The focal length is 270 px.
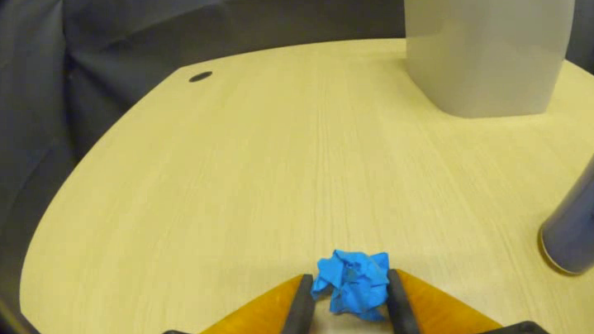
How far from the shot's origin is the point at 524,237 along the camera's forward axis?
0.139m

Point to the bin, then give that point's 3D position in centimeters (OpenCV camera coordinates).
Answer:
(486, 24), at (18.1, -16.6, 17.6)

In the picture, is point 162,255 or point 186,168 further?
point 186,168

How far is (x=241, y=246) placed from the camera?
195 mm

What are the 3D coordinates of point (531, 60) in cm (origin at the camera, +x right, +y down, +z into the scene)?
(26.5, -14.5, 19.1)

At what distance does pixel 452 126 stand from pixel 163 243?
0.331 m

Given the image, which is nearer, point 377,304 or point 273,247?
point 377,304

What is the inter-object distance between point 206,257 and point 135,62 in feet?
2.894

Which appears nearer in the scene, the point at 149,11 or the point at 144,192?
the point at 144,192

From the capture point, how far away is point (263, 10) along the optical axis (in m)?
0.594

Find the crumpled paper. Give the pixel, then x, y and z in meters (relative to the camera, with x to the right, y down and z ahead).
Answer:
[353,282], at (0.028, 0.071, 0.127)

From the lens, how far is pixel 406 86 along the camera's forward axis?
14.11 inches

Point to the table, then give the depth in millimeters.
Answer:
(211,189), 253 millimeters

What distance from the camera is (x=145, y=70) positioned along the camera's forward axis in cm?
75.7

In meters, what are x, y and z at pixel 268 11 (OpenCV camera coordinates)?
(-0.095, -0.468, 0.596)

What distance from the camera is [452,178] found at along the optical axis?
204 millimetres

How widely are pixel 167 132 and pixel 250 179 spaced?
212 millimetres

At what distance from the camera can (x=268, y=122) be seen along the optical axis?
33.4 centimetres

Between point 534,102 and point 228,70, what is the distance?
60.2 centimetres

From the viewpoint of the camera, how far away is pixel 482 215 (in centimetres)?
16.7
